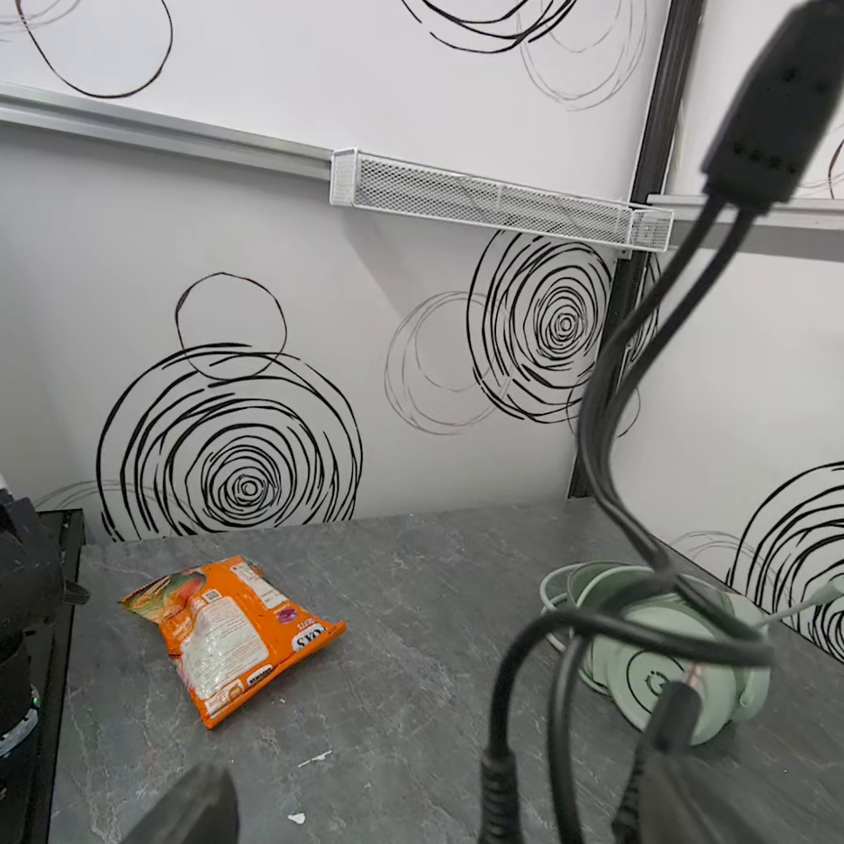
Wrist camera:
gripper to the orange snack bag seen at x=232, y=628: go left or go right? left
What advance is still needed to bring the fingertips level with the orange snack bag seen at x=232, y=628? (Unit: centimeters) Leave out the unit. 29.7
